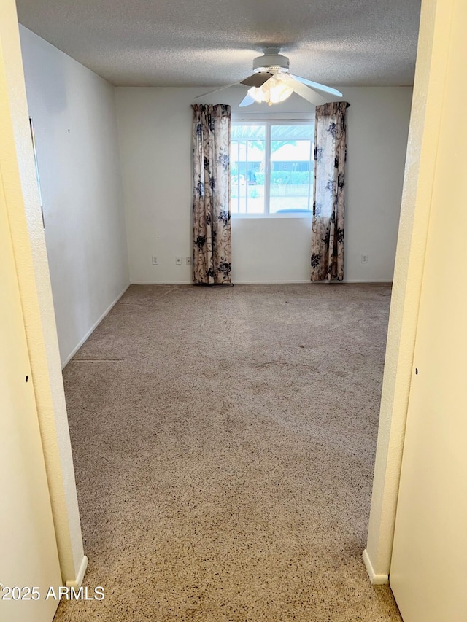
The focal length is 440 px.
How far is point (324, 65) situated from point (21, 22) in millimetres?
2574

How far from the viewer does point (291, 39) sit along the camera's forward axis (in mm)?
3127

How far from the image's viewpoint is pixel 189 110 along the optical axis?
5223 mm

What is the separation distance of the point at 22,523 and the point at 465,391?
1236mm

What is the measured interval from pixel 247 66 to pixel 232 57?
42 centimetres

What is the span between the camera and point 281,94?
355 cm

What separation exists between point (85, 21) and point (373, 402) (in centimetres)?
300

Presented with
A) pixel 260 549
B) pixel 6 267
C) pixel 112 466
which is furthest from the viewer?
pixel 112 466

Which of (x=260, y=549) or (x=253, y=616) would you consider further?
(x=260, y=549)

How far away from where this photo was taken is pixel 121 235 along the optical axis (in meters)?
5.37

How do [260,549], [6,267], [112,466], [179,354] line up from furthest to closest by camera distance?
1. [179,354]
2. [112,466]
3. [260,549]
4. [6,267]

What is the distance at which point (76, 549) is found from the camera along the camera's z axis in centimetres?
158

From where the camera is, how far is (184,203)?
5.51 metres

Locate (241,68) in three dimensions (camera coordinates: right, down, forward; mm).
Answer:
(72, -2268, 4086)

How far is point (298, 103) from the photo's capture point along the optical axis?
207 inches

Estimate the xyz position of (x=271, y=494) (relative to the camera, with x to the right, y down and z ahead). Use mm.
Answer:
(178, 851, 2027)

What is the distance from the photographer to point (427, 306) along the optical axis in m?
1.22

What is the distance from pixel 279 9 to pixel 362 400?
2403 millimetres

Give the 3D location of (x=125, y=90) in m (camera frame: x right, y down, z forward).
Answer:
(-1.28, -2.61, 5.15)

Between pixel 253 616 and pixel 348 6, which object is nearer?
pixel 253 616

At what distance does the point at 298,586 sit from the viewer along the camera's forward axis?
1.58m

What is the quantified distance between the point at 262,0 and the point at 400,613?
9.30ft
